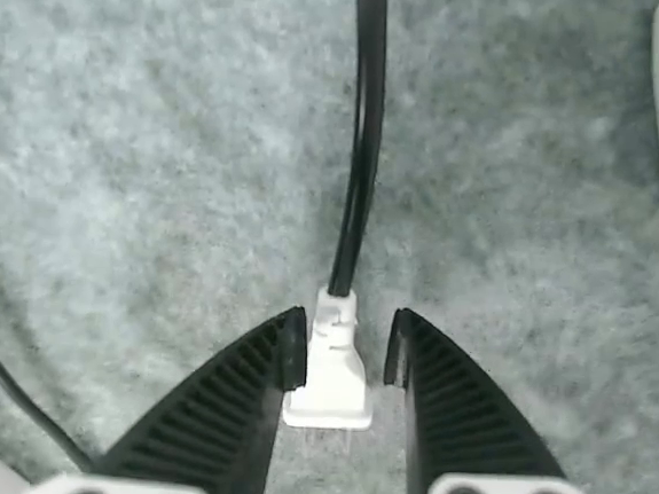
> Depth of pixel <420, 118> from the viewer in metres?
0.119
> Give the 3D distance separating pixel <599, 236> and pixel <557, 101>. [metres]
0.037
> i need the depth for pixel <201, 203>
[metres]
0.130
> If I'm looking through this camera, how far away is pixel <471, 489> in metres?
0.075
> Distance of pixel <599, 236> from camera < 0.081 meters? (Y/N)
N
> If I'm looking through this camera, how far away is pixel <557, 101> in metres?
0.117
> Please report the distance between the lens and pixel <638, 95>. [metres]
0.116
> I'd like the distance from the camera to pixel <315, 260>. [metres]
0.135
